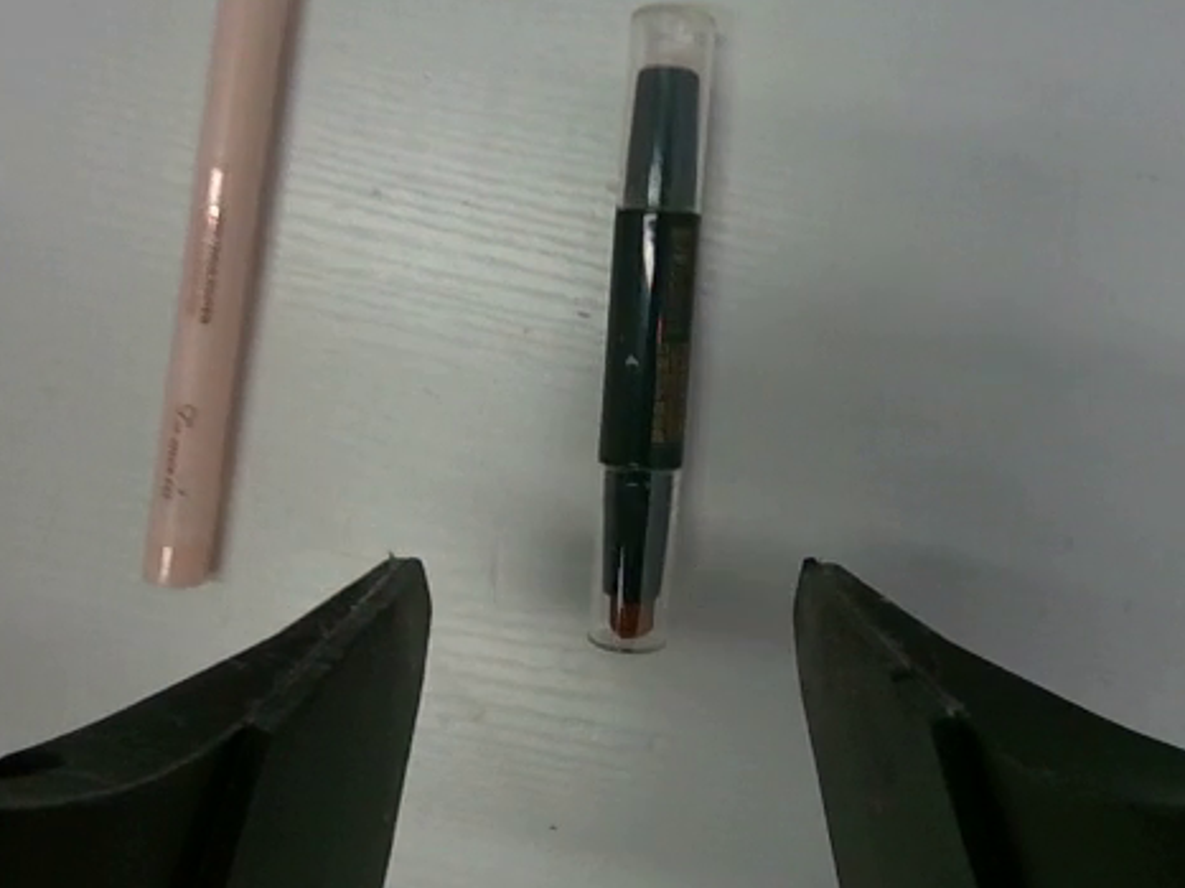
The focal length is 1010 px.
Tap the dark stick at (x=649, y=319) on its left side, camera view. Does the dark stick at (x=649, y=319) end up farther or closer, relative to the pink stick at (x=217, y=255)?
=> Farther.
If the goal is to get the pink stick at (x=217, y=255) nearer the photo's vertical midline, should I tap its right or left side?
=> Left.
